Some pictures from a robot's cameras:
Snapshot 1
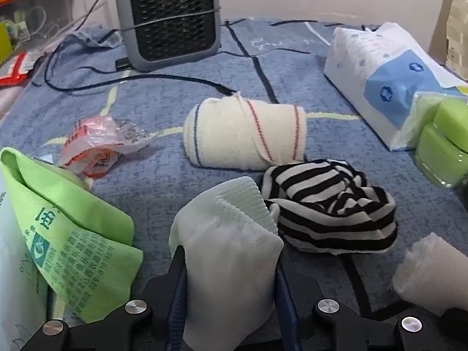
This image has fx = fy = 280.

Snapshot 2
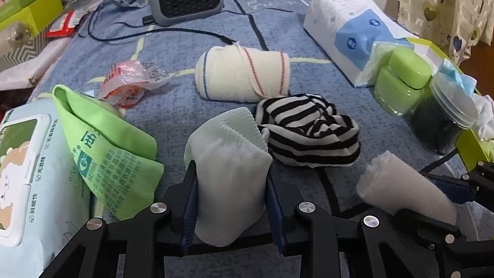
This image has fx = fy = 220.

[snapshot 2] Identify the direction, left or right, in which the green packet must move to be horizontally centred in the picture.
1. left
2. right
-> 2
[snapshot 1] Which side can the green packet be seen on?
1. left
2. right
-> 1
